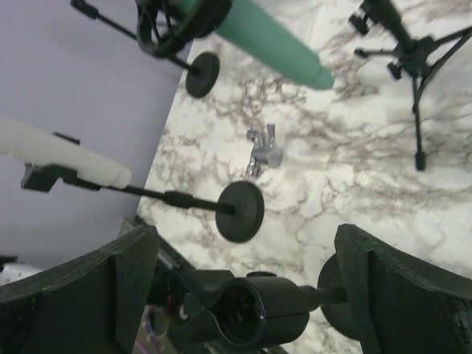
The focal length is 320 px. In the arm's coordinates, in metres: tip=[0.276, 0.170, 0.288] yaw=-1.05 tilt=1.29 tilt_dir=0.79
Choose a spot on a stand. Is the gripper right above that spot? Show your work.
Stand: at (412, 53)
Where the gripper would land: (424, 262)
Error right in the picture ≈ 0.044 m (as if seen from straight overhead; perspective puts the point's pixel left of the landing spot)
Error up in the picture ≈ 0.204 m
Picture right, in the arm's axes = (cos(yaw), sin(yaw)) = (cos(-1.05), sin(-1.05)) = (0.498, -0.867)
Picture up, in the arm's axes = (-sin(yaw), cos(yaw)) = (0.867, 0.498)
Move = error right × picture right + error up × picture up = 0.044 × (0.498, -0.867) + 0.204 × (0.867, 0.498) = (0.199, 0.063) m
New position = tip + move = (0.276, 0.170) + (0.199, 0.063) = (0.475, 0.233) m
Length of the move = √(0.199² + 0.063²) = 0.209 m
Lined up (within 0.02 m)? 0.209 ≥ 0.02, so no
